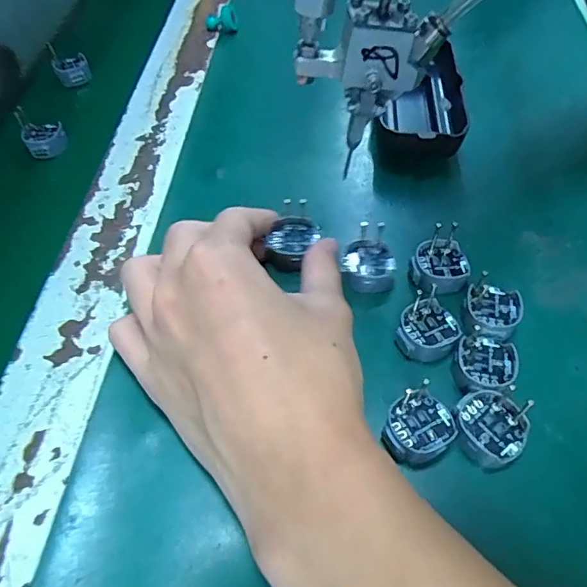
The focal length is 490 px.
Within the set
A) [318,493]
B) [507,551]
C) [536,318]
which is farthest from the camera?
[536,318]

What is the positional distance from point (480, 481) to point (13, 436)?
0.20m

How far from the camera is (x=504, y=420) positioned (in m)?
0.20

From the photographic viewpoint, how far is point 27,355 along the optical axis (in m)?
0.23

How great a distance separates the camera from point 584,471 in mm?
195

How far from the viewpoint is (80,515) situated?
19.0 cm

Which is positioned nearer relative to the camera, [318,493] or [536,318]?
[318,493]

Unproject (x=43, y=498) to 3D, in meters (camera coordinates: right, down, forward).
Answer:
(-0.099, 0.081, 0.195)

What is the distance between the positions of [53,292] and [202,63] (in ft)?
0.73

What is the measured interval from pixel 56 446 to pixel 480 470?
17.5 centimetres

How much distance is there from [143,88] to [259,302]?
10.12 inches

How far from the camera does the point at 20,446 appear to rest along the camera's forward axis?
0.21m

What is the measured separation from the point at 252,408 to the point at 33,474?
10.7 centimetres

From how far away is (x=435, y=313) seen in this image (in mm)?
229

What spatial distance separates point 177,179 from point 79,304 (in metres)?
0.10

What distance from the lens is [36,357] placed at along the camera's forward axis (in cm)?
23.2

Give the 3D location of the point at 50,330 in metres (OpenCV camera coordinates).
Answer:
(-0.119, 0.018, 0.240)

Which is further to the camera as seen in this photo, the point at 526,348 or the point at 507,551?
the point at 526,348

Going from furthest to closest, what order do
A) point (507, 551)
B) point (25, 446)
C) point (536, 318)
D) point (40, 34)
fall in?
point (40, 34), point (536, 318), point (25, 446), point (507, 551)

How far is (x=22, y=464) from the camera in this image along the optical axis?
202 mm

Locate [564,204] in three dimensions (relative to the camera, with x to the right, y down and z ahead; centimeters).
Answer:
(15.5, -5.1, 28.0)

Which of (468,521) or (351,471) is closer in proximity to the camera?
(351,471)

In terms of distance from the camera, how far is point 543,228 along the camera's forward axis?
269 millimetres
